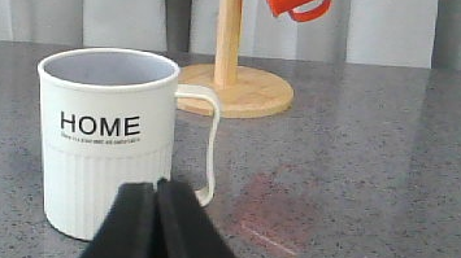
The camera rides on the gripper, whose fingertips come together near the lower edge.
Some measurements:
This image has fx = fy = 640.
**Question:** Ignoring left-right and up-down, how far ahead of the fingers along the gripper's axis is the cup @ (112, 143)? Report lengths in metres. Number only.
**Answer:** 0.215

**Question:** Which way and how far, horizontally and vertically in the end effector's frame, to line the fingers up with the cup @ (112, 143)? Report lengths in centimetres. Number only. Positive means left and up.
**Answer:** 2.7, -8.7

